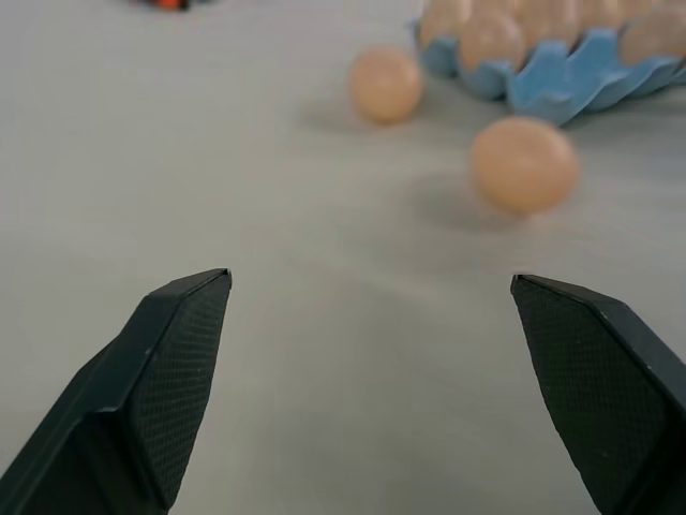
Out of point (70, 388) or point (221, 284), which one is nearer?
point (70, 388)

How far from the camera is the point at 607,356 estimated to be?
0.068 metres

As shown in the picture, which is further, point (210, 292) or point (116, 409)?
point (210, 292)

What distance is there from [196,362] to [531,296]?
0.238 ft

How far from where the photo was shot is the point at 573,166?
6.85 inches

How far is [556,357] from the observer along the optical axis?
83 mm

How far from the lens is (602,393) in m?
0.069

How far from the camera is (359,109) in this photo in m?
0.267

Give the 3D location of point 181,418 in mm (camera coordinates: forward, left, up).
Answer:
(72, 28, -27)

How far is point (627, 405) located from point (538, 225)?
12.8cm

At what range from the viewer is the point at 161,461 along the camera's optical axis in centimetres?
6.5

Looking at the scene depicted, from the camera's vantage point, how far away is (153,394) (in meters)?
0.063

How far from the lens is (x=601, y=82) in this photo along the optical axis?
23.3 centimetres

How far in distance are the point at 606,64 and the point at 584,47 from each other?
0.056 feet

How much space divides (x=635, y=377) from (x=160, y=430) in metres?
0.073

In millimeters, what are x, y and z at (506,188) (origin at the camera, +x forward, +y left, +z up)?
(183, -71, 31)

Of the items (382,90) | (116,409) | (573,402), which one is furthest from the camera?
(382,90)

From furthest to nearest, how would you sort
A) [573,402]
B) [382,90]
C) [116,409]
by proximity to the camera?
[382,90], [573,402], [116,409]

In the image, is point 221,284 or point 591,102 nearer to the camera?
point 221,284

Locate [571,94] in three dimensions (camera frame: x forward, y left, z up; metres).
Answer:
(0.233, -0.128, 0.092)

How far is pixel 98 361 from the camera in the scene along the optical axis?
0.063m

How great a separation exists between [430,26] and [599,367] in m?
0.279
